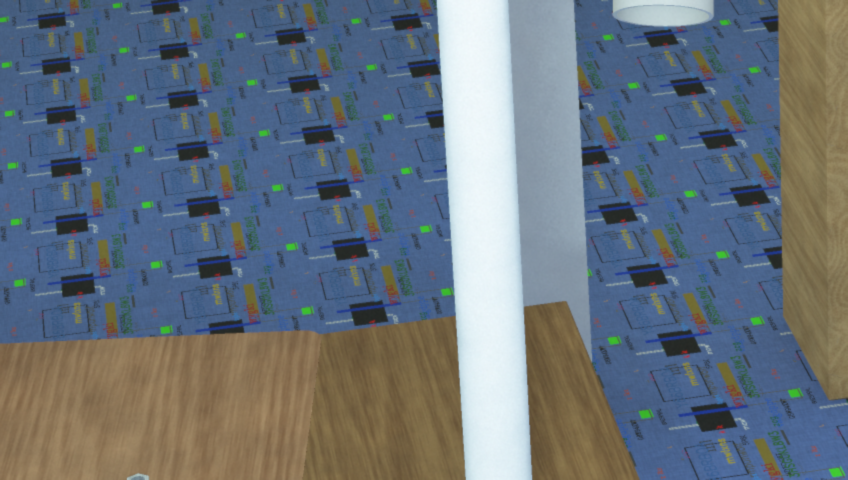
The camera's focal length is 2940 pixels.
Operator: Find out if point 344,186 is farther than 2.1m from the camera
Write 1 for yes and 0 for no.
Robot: 1
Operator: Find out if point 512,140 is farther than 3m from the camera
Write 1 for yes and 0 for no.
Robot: 0
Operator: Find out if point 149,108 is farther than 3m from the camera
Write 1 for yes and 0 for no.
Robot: 1
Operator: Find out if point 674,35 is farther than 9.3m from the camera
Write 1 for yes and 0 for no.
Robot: 0
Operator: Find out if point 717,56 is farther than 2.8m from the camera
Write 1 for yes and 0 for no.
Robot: 1
